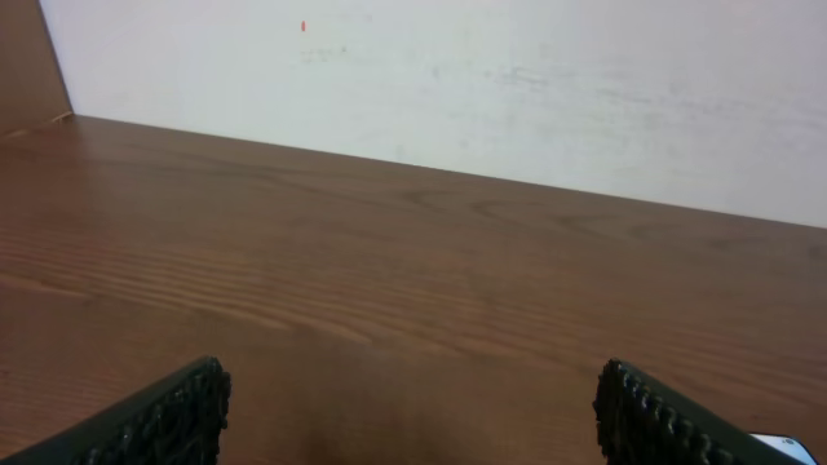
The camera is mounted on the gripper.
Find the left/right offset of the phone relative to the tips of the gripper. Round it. right by 25 centimetres
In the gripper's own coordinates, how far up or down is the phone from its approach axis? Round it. down by 18 centimetres
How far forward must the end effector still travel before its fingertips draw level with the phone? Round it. around 12 centimetres
